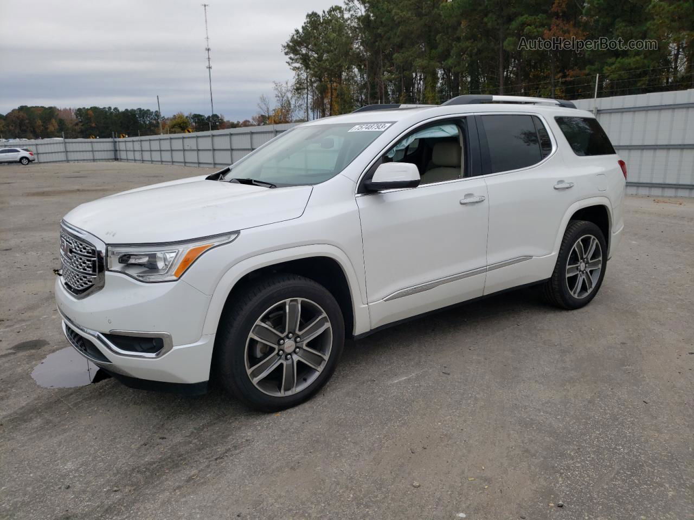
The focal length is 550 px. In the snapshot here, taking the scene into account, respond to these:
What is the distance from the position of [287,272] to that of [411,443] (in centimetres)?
124

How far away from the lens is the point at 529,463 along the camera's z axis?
2.81 m

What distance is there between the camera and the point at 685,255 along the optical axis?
7.28 metres

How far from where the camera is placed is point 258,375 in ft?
10.6

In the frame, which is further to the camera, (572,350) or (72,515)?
(572,350)

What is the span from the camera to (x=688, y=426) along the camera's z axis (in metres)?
3.14

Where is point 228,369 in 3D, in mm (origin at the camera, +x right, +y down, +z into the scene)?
(-663, 614, 3064)

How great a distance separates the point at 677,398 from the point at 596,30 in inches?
1210

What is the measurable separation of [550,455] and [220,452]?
1.76 meters

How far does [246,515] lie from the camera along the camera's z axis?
8.09 ft

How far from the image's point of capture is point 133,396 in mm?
3633

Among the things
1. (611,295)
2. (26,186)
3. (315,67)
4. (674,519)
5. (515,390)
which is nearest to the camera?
(674,519)

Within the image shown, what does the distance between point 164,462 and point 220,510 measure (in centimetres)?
55

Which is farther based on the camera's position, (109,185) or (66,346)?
(109,185)

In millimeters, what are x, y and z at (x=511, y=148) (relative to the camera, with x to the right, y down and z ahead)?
(1338, -909, 4469)

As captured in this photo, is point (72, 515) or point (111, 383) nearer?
point (72, 515)

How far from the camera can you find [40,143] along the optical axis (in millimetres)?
56062

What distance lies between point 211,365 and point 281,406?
20.4 inches

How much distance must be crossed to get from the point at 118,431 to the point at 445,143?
305cm

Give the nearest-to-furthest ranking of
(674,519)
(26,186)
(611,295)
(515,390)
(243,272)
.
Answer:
(674,519) → (243,272) → (515,390) → (611,295) → (26,186)

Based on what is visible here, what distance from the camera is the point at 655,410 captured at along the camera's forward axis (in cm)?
333

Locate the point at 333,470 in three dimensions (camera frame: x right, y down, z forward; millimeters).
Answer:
(-68, 1074, 2791)

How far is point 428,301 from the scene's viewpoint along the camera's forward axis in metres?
3.95
